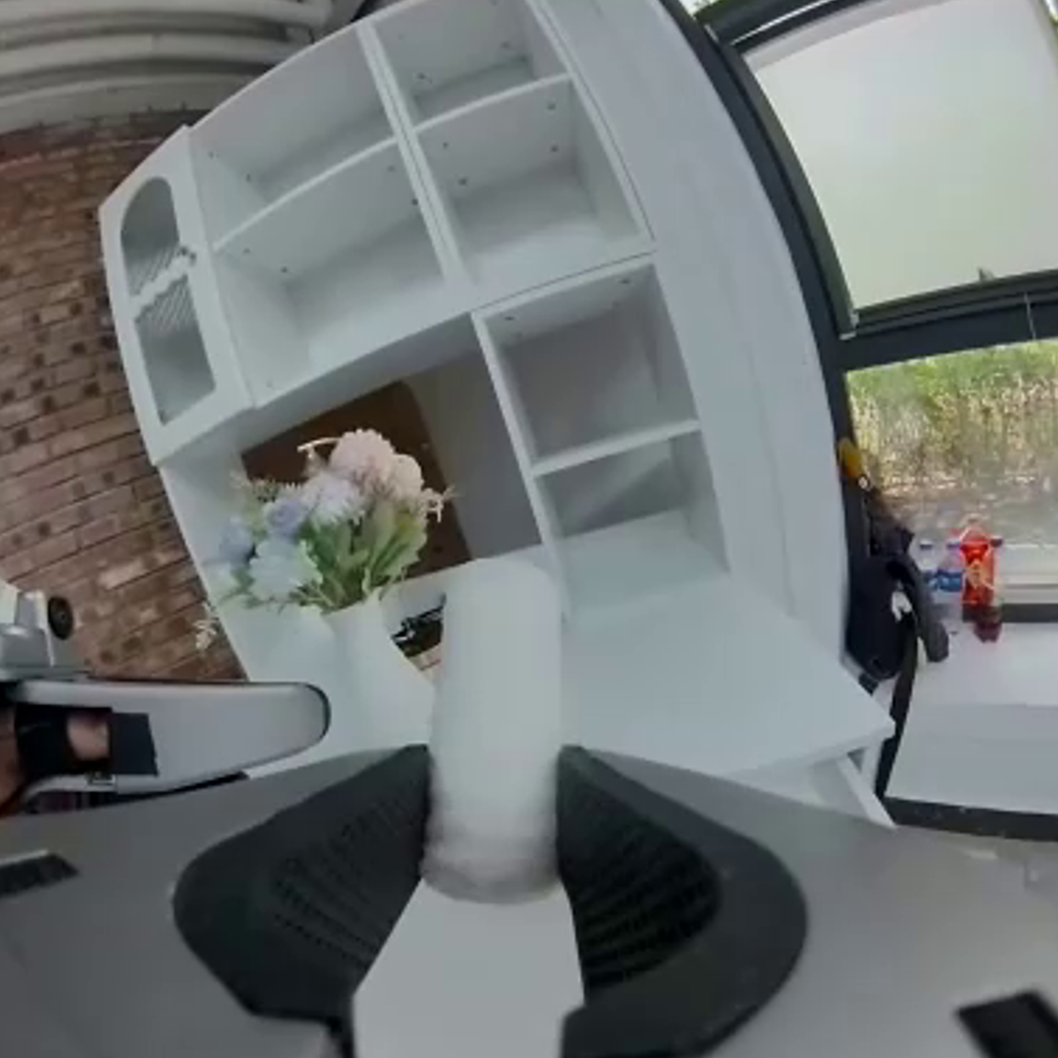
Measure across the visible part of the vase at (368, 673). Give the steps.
Real size: about 7.4 cm
Edges: (342, 678), (414, 666)
Size in pixels = sqrt((414 - 342)^2 + (678 - 666)^2) = 73 px
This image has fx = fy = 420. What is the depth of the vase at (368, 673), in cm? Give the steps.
Depth = focal length * real size / size in pixels = 420 * 7.4 / 73 = 42.6 cm
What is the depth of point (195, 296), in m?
0.626
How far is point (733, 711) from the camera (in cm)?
36.5
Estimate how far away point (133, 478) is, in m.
0.891
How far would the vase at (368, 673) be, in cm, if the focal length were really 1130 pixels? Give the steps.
Depth = focal length * real size / size in pixels = 1130 * 7.4 / 73 = 114.5 cm
